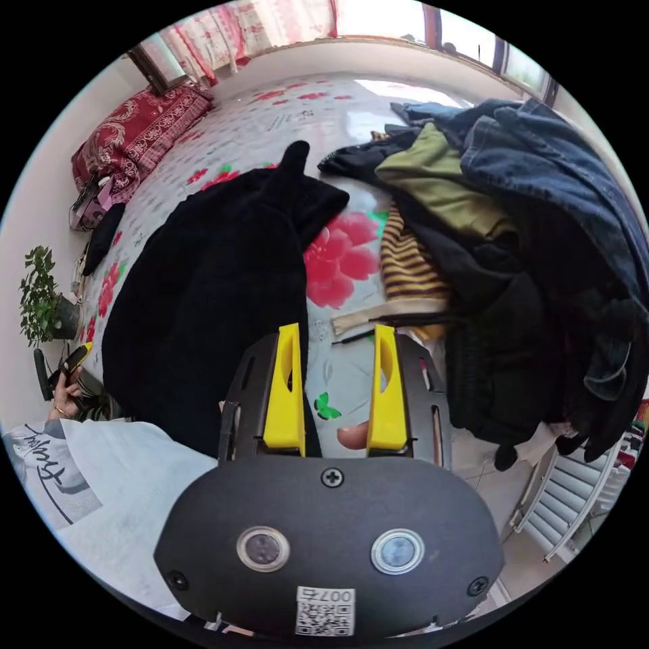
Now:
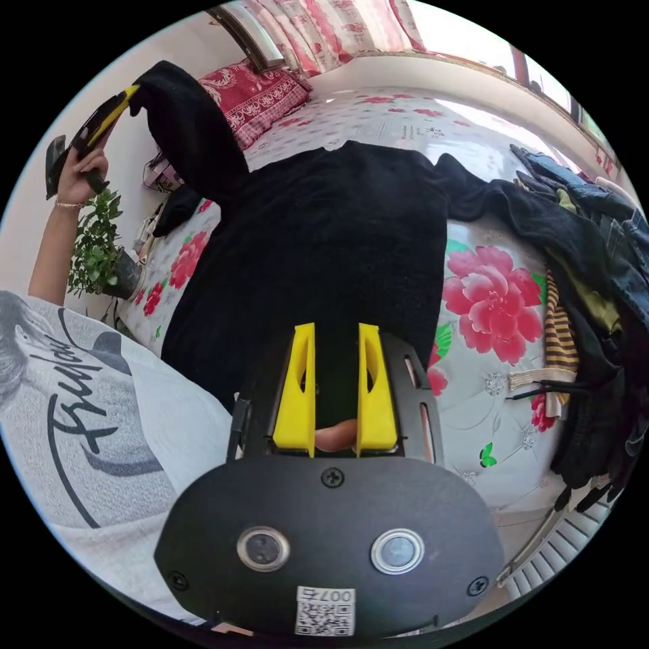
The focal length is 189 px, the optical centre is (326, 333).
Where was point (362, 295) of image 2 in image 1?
[196, 285]
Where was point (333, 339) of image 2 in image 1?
[181, 325]
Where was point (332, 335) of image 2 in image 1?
[181, 322]
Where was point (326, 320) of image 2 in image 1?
[177, 312]
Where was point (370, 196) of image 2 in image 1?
[214, 198]
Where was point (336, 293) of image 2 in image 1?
[182, 289]
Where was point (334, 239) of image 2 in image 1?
[184, 246]
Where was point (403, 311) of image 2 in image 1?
[221, 288]
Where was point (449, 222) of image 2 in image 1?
hidden
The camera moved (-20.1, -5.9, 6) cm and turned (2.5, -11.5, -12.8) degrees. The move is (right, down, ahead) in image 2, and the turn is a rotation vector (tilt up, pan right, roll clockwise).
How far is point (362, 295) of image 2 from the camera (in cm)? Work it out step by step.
In image 1: (196, 285)
Lens distortion: too large to triangulate
Depth: about 27.3 cm
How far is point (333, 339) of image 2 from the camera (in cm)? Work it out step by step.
In image 1: (181, 325)
Lens distortion: too large to triangulate
Depth: about 27.1 cm
